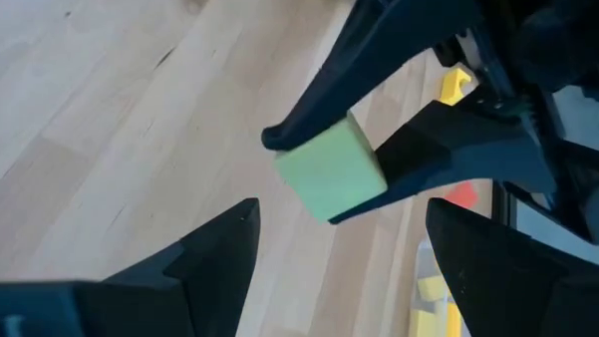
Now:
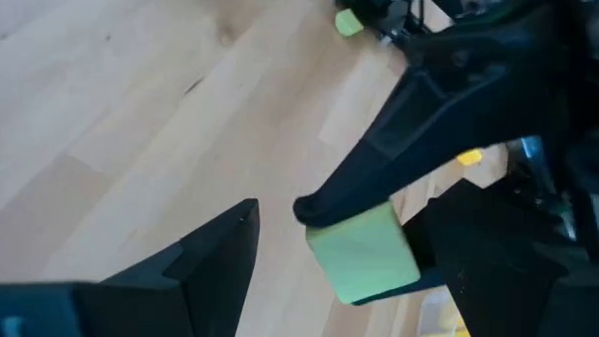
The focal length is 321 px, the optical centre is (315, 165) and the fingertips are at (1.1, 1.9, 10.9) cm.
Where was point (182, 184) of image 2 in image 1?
[165, 158]
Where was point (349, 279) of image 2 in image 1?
[320, 197]
